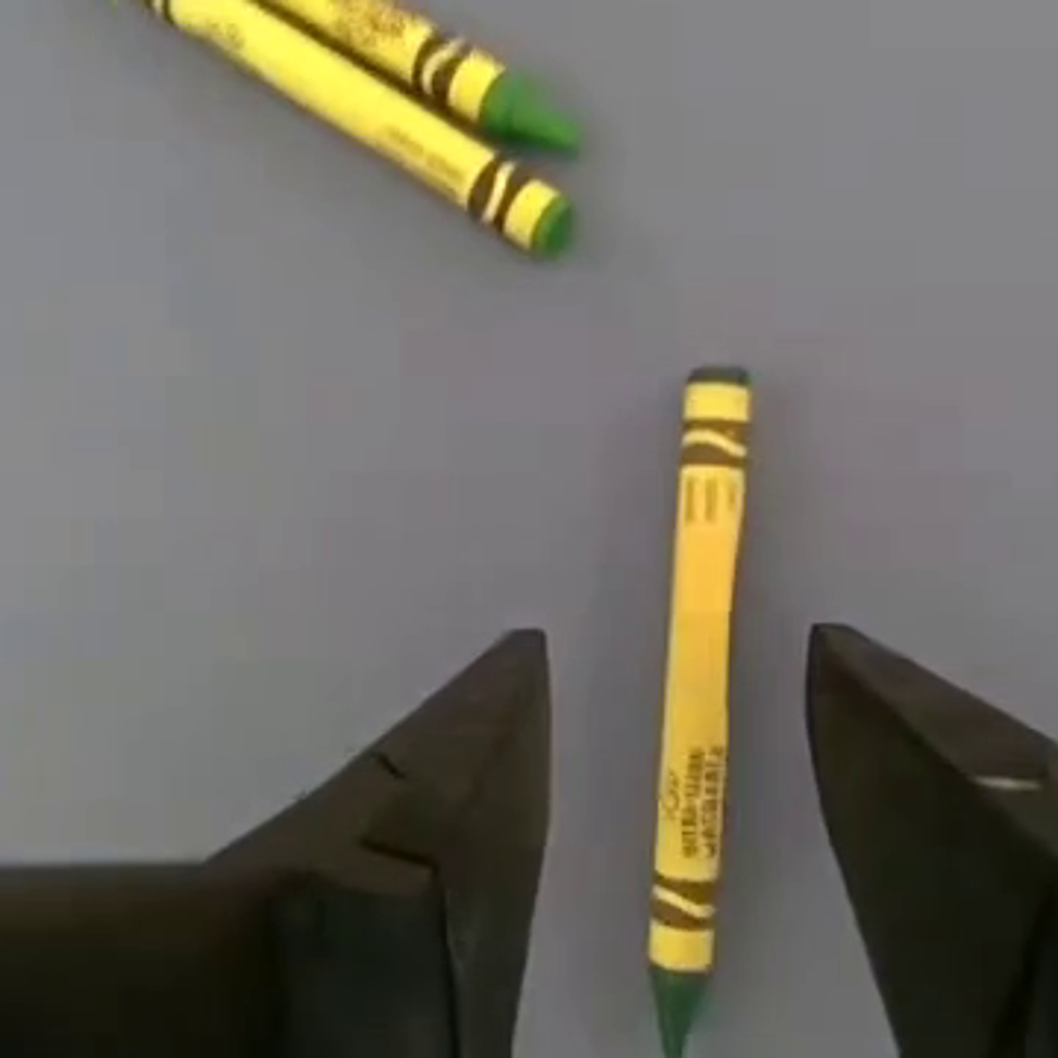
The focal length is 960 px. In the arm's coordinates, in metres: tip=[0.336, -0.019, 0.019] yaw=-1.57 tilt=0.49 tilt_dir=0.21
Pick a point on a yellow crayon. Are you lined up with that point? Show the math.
Yellow crayon: at (692, 692)
Where the gripper would land: (682, 684)
Error right in the image ≈ 0.001 m
Error up in the image ≈ -0.001 m
Image right, in the arm's axes = (cos(yaw), sin(yaw)) = (cos(-1.57), sin(-1.57)) = (0.001, -1.000)
Image up, in the arm's axes = (-sin(yaw), cos(yaw)) = (1.000, 0.001)
Move = error right · image right + error up · image up = 0.001 · (0.001, -1.000) + (-0.001) · (1.000, 0.001) = (-0.001, -0.001) m
Goal = tip + move = (0.336, -0.019) + (-0.001, -0.001) = (0.335, -0.020) m
Length of the move = √((-0.001)² + (-0.001)²) = 0.001 m
Lined up (within 0.02 m)? 0.001 < 0.02, so yes
